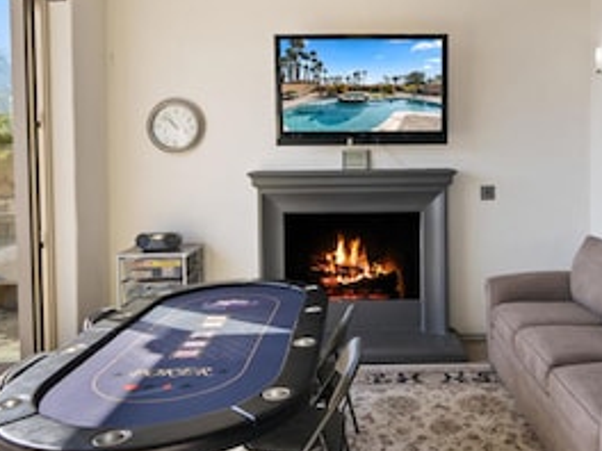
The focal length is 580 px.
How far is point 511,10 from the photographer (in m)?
4.01

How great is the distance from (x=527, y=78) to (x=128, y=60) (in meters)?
2.93

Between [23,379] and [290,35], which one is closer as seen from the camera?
[23,379]

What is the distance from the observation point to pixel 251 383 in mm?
1844

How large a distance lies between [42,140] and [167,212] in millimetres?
980

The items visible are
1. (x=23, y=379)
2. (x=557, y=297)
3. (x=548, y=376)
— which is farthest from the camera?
(x=557, y=297)

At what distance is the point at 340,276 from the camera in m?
4.43

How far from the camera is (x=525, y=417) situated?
2880mm

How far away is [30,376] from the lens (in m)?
1.97

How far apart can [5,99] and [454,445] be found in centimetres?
332

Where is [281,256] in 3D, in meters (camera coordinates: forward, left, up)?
(4.30, 0.11, -0.20)

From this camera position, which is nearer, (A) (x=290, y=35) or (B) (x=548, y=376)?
(B) (x=548, y=376)

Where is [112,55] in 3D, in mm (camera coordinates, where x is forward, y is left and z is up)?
(4320, 1330, 1255)

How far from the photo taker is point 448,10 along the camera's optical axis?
4.04 meters

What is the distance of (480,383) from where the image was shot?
11.5 ft

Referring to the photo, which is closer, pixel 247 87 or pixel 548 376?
pixel 548 376

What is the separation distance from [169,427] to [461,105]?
327 cm

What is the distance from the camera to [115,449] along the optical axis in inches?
58.9

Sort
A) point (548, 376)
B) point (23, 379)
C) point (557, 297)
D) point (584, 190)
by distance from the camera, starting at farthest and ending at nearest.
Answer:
1. point (584, 190)
2. point (557, 297)
3. point (548, 376)
4. point (23, 379)

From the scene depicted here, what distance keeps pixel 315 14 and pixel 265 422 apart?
10.7 ft

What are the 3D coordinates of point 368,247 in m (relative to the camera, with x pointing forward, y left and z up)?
(4.40, -0.54, -0.15)

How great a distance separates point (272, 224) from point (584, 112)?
246 cm

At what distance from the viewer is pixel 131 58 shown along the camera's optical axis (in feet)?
14.1
